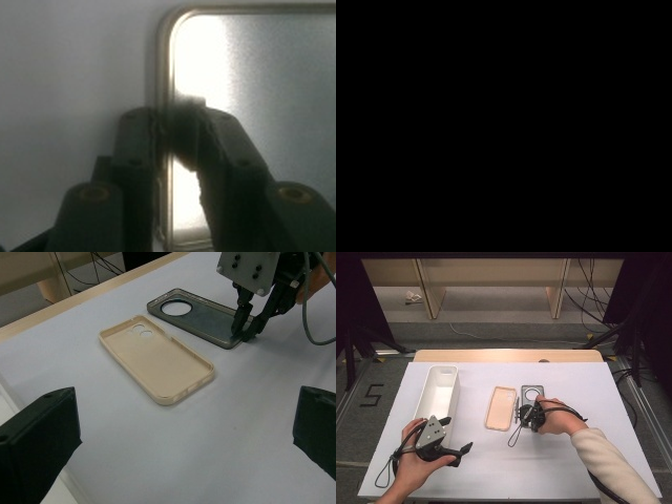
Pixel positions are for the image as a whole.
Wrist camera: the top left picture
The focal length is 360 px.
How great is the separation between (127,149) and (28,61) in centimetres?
4.0

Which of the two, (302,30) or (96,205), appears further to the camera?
(302,30)

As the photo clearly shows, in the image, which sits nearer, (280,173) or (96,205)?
(96,205)

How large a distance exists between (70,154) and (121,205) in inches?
1.83

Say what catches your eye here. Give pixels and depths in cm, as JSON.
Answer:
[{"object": "dark grey case", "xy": [322, 112], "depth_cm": 12.4}]

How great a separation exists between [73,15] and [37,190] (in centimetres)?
5.2

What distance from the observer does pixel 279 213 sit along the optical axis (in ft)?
0.203

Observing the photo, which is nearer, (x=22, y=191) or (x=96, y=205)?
(x=96, y=205)

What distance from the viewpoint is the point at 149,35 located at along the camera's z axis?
0.325 ft

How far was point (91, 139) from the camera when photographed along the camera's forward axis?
104mm

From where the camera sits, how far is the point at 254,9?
105mm

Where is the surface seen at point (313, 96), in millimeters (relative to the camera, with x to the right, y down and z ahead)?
(48, -10, 121)

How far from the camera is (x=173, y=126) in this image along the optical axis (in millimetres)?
98

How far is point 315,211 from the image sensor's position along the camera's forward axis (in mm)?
63

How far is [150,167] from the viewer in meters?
0.069

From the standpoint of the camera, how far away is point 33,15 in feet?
0.293

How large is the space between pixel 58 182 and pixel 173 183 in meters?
0.034

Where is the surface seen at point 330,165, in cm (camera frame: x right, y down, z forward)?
(5.7, 1.4, 13.2)
